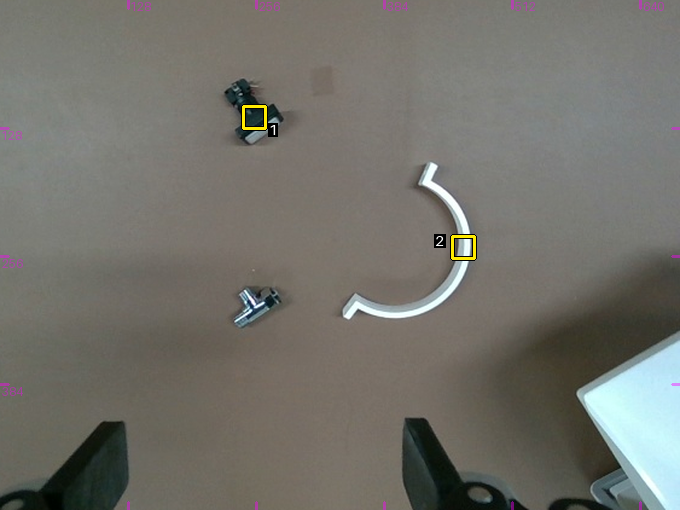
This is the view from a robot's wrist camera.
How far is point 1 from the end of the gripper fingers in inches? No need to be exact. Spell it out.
Fifteen inches
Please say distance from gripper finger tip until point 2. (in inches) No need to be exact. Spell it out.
Sixteen inches
